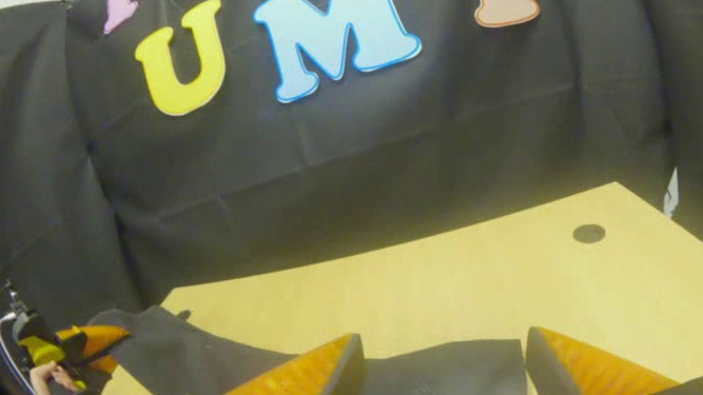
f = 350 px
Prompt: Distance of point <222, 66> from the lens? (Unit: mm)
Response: It's 784 mm away.

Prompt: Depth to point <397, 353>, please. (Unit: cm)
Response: I'd estimate 42 cm.

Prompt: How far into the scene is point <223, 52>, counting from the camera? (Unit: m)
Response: Close to 0.77 m.

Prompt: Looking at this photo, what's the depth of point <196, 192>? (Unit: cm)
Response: Around 91 cm.

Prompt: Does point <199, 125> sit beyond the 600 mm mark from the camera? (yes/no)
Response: Yes.

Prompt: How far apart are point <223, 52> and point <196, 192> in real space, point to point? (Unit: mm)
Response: 434 mm

